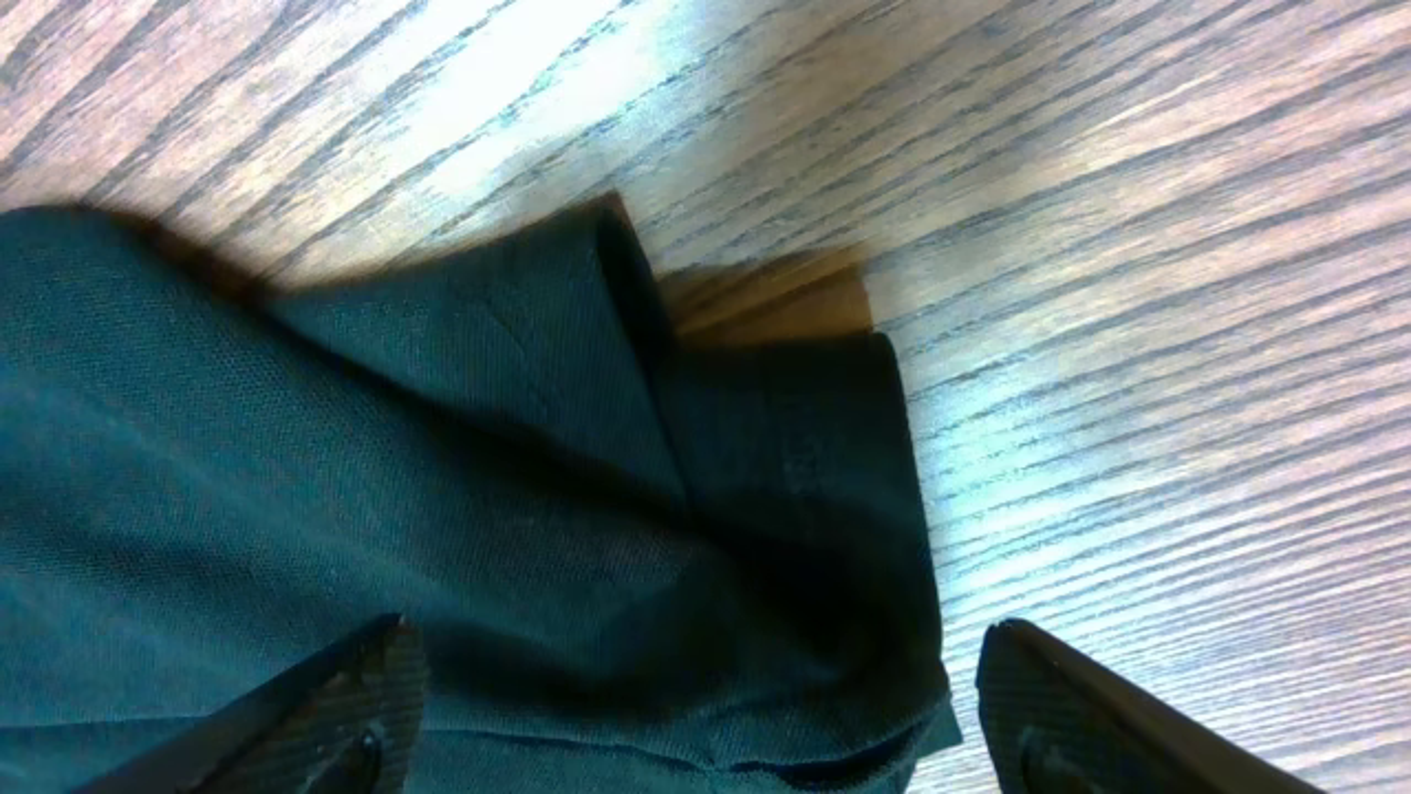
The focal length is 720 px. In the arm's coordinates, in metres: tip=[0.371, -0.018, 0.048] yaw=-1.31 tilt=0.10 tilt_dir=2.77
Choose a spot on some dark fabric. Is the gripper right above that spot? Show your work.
Dark fabric: at (437, 442)
Spot straight below the gripper: (713, 461)
Offset right in the picture ≈ -0.052 m
Offset up in the picture ≈ 0.002 m
Picture right, in the arm's axes = (cos(yaw), sin(yaw)) = (cos(-1.31), sin(-1.31)) = (0.258, -0.966)
Picture up, in the arm's axes = (-sin(yaw), cos(yaw)) = (0.966, 0.258)
Move = offset right × picture right + offset up × picture up = -0.052 × (0.258, -0.966) + 0.002 × (0.966, 0.258) = (-0.011, 0.051) m
New position = tip + move = (0.371, -0.018) + (-0.011, 0.051) = (0.360, 0.033) m
Distance to move = √((-0.011)² + 0.051²) = 0.052 m
Lined up (within 0.02 m)? 0.052 ≥ 0.02, so no
